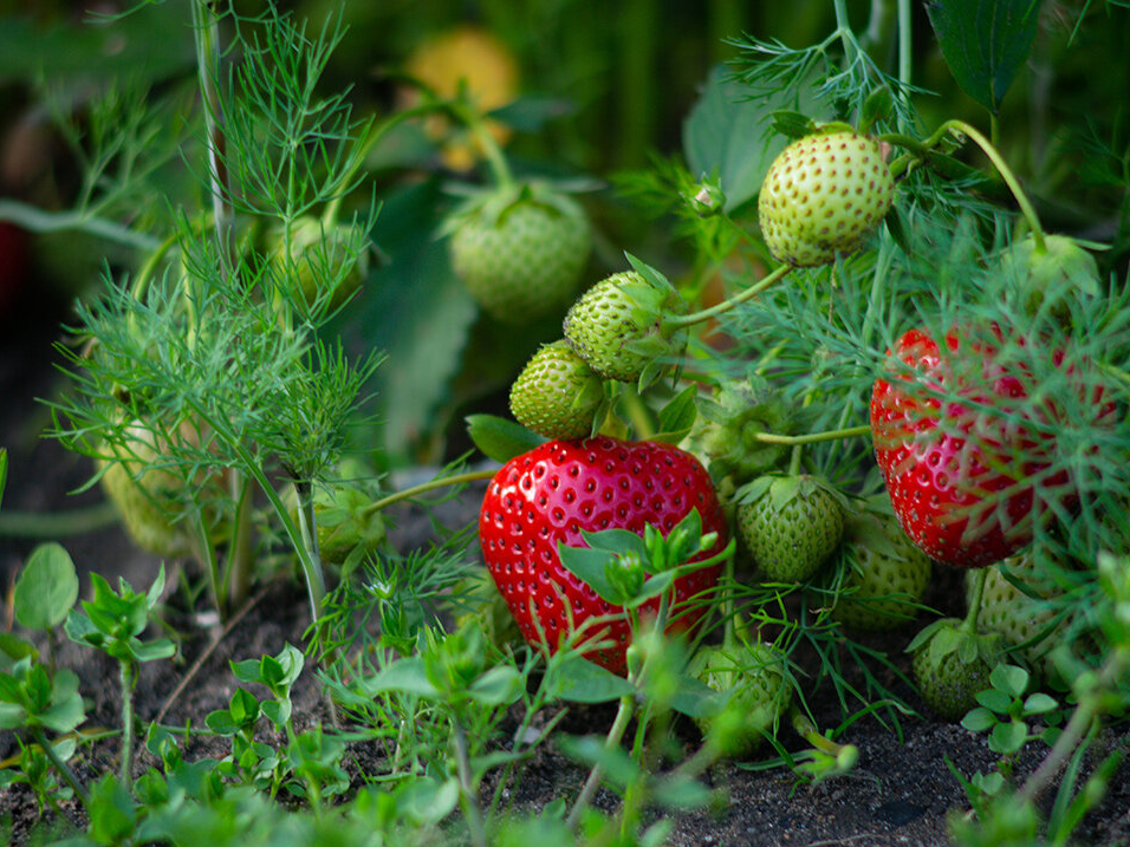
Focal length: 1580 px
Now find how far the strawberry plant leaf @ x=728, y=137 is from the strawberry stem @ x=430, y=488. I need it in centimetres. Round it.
11 centimetres
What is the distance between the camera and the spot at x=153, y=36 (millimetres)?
397 millimetres
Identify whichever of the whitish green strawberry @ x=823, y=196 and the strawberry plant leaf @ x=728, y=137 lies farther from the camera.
the strawberry plant leaf
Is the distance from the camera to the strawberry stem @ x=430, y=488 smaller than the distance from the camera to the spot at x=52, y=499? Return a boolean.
true
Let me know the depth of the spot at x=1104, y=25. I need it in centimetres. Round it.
35 centimetres
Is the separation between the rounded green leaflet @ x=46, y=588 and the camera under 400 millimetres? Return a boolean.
true
